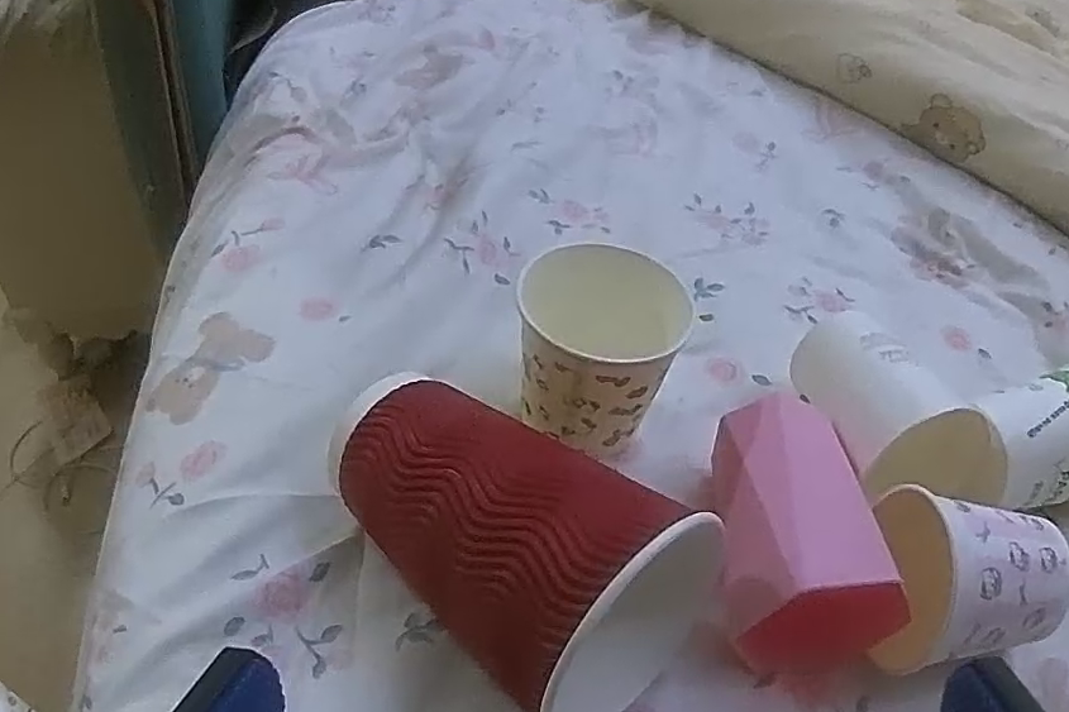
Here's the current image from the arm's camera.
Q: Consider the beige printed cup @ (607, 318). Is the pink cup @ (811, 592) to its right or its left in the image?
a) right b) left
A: a) right
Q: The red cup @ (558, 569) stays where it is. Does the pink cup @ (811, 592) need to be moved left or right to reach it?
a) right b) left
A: b) left
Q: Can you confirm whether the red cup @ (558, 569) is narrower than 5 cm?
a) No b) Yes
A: a) No
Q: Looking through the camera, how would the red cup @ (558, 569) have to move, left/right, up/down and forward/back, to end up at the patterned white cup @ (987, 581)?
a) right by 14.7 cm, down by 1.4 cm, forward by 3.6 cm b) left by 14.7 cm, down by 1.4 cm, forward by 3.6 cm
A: a) right by 14.7 cm, down by 1.4 cm, forward by 3.6 cm
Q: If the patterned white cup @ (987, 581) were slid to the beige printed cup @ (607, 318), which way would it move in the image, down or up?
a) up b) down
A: a) up
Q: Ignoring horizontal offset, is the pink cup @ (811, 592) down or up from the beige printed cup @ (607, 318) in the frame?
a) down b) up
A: a) down
